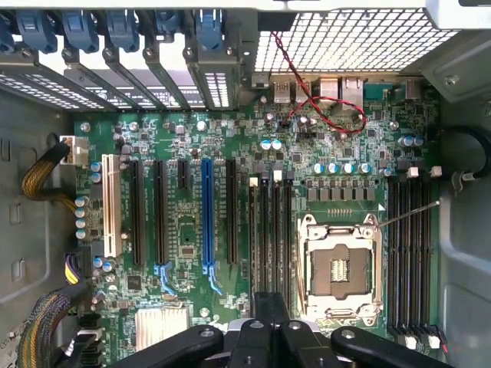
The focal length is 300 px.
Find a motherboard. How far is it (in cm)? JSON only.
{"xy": [207, 210], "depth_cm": 25.9}
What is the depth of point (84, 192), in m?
0.260
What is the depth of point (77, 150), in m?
0.239
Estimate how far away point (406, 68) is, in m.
0.223
